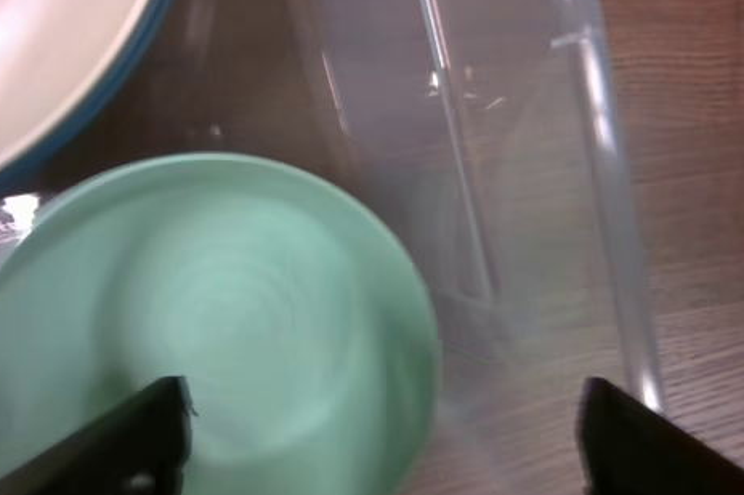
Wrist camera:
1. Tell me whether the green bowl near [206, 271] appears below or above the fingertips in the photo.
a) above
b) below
a
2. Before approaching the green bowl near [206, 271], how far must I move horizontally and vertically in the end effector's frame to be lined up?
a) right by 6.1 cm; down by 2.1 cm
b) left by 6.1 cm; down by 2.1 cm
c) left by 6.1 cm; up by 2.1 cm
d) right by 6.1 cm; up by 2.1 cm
b
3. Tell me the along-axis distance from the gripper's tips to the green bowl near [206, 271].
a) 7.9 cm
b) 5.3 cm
a
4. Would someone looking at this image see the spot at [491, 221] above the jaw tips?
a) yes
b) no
a
